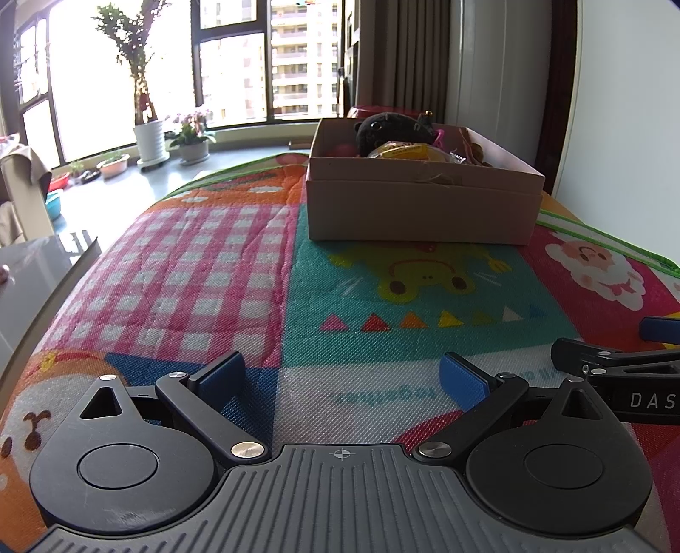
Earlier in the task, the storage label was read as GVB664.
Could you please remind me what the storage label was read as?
It was read as GVB664.
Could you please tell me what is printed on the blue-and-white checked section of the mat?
The checked section of the mat is actually pink and white, not blue and white.
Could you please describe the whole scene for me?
A gripper with two dark grey jaws is held over a colourful, cartoon-print mat, and an open pale box with assorted items in it rests on the mat. Behind it are large windows with potted plants nearby, and a tall building can be seen outside. Part of another dark device is visible at the right edge.
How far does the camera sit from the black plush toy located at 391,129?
Roughly 29.3 centimetres
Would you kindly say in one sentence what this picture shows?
It shows a gripper's view of a bright patterned mat with an open box of items on it, in a room with large windows.
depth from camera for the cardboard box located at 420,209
Roughly 23.3 centimetres
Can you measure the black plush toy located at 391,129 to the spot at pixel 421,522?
Roughly 32.0 centimetres
